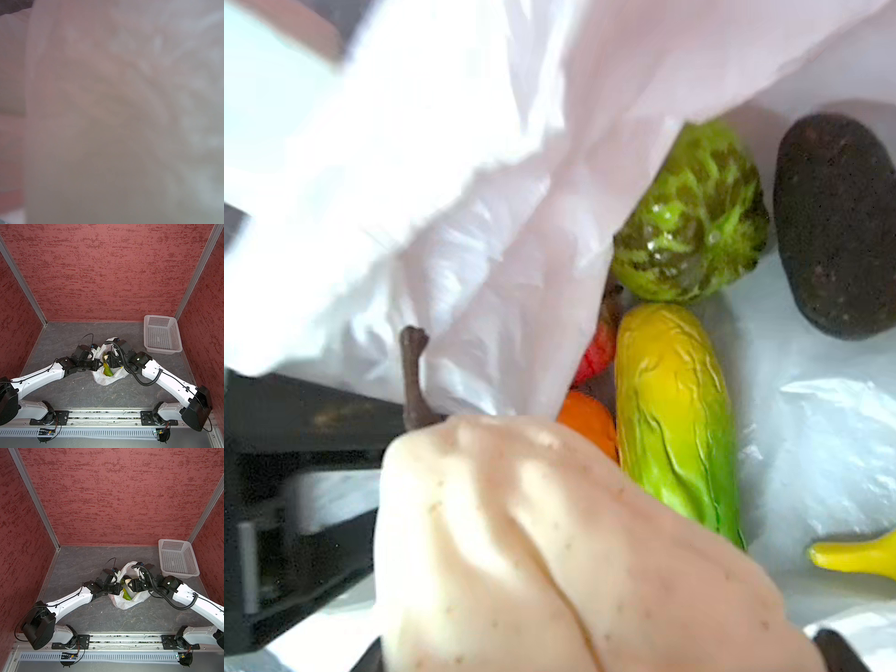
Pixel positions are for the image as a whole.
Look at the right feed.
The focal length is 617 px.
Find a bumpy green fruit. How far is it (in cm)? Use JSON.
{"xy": [690, 213], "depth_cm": 24.6}
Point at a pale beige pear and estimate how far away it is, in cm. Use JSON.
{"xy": [584, 537], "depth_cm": 8.3}
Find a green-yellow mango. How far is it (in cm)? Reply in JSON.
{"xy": [676, 414], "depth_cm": 24.6}
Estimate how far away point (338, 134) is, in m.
0.092
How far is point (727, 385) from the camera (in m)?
0.286
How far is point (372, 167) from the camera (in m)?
0.093
